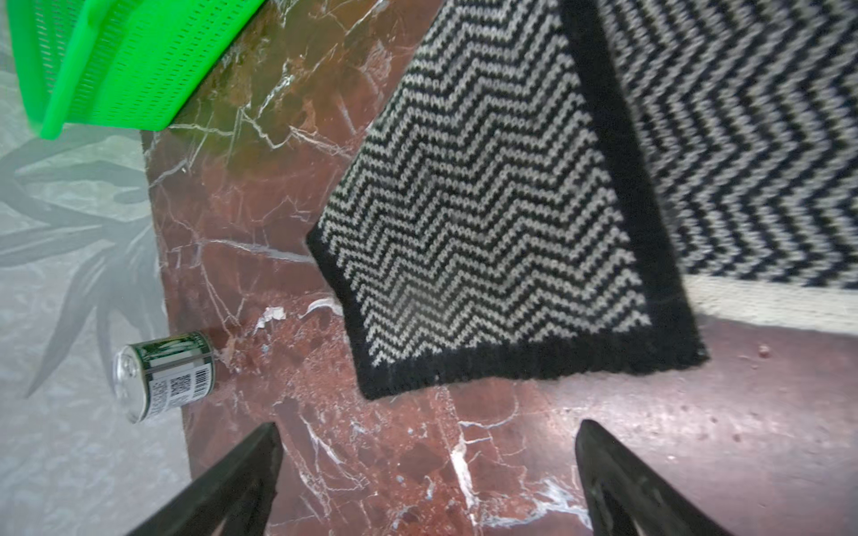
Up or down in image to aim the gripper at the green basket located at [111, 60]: up
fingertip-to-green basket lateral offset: 258 mm to the left
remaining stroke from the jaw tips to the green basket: 229 mm
